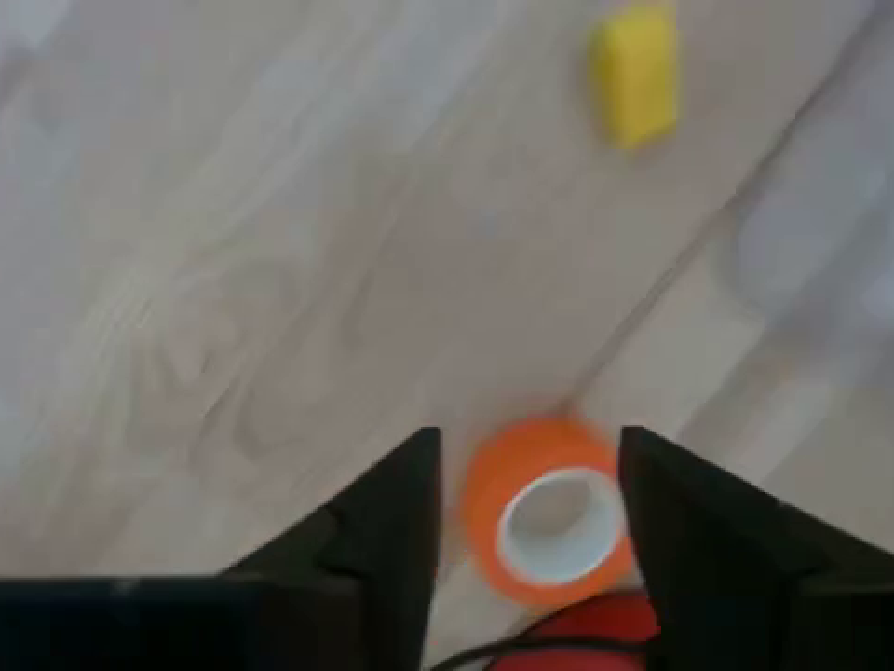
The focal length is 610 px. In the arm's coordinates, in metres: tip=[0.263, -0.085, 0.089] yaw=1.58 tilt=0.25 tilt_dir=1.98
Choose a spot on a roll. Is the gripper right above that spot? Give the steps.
Roll: pixel (546, 519)
Where the gripper would land: (436, 328)
Gap right in the image ≈ 0.040 m
Gap up in the image ≈ -0.076 m
Image right, in the arm's axes = (cos(yaw), sin(yaw)) = (cos(1.58), sin(1.58)) = (-0.009, 1.000)
Image up, in the arm's axes = (-sin(yaw), cos(yaw)) = (-1.000, -0.009)
Move = gap right * image right + gap up * image up = 0.040 * (-0.009, 1.000) + (-0.076) * (-1.000, -0.009) = (0.076, 0.041) m
Target = tip + move = (0.263, -0.085) + (0.076, 0.041) = (0.339, -0.044) m
Distance to move = sqrt(0.076^2 + 0.041^2) = 0.086 m
Lined up (within 0.02 m)? 0.086 >= 0.02, so no
